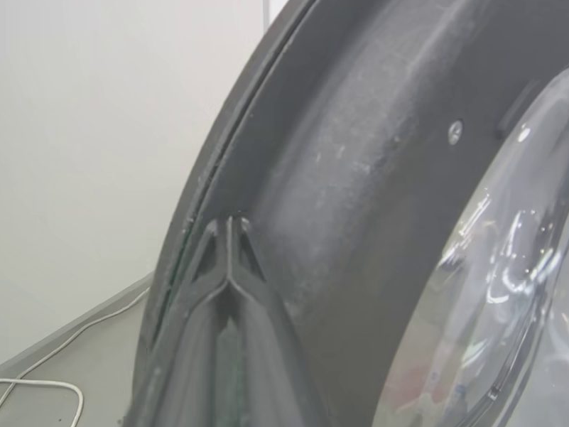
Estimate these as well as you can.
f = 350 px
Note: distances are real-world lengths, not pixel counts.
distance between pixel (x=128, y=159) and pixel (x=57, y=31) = 30 cm
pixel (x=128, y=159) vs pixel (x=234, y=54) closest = Pixel (x=128, y=159)
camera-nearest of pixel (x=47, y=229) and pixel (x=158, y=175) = Pixel (x=47, y=229)
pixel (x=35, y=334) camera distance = 74 cm
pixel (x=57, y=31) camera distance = 58 cm
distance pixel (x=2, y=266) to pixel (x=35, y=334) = 22 cm
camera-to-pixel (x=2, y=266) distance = 62 cm
